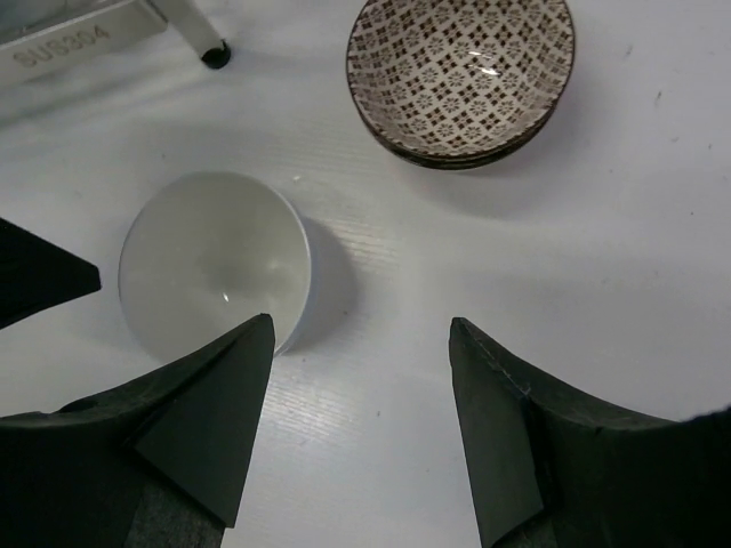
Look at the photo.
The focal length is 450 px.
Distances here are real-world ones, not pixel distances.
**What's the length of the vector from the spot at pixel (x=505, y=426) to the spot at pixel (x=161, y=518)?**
0.062 m.

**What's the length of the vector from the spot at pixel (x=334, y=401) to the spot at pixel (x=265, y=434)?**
0.052 m.

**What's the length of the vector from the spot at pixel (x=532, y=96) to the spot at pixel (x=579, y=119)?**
0.062 m.

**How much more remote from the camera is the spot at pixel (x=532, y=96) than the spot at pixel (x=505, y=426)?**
0.165 m.

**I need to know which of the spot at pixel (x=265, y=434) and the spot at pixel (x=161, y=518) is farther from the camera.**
The spot at pixel (x=265, y=434).

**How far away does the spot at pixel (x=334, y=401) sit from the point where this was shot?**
0.294 m.

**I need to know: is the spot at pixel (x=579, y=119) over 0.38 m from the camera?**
Nope.

